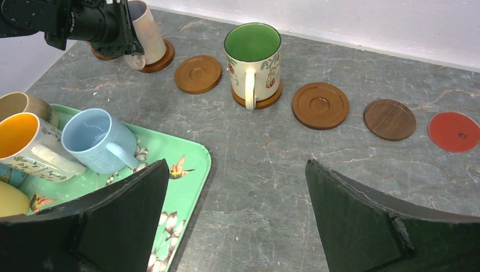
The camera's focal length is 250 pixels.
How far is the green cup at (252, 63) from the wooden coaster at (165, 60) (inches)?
11.0 in
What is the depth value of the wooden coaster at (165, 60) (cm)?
59.1 cm
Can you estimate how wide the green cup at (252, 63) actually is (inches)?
3.8 in
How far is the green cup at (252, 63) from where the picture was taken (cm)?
40.7 cm
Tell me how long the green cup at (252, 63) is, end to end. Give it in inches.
6.4 in
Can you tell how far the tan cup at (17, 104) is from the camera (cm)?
48.2 cm
